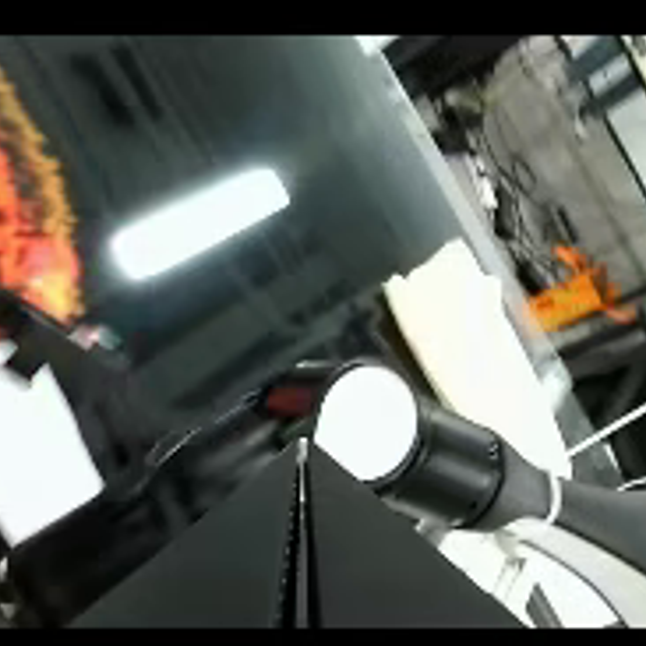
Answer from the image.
Q: What's the distance to the point at (351, 86) from the camera position? [centimeters] Round it.
A: 104 cm
Q: Looking at this photo, what's the depth of the point at (160, 97)? [centimeters] Round it.
A: 77 cm
Q: the point at (252, 354) further than 36 cm from cam
Return a boolean.
A: true
Q: What distance is the point at (15, 114) from the camera at? [centimeters] Round it.
A: 63 cm
Q: I'd like the distance from the camera to the point at (488, 270). [centimeters] Round it.
A: 115 cm
Q: Give me the depth of the point at (8, 538). [centimeters] Round it.
A: 51 cm
Q: depth from camera for the point at (58, 531)
[centimeters] Round it.
A: 53 cm
